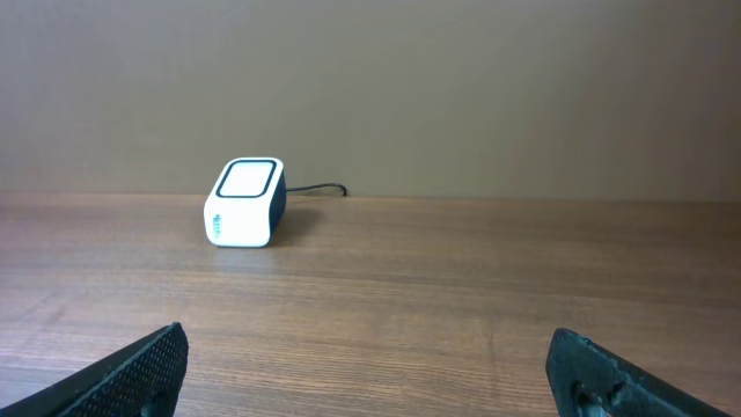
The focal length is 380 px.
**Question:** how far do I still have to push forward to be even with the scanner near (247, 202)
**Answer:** About 377 millimetres

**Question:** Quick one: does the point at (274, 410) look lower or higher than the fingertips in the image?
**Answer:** Lower

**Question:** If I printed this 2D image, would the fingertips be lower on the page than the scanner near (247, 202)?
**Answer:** Yes

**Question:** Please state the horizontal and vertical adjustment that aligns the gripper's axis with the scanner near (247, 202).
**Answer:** Left by 160 millimetres, down by 127 millimetres

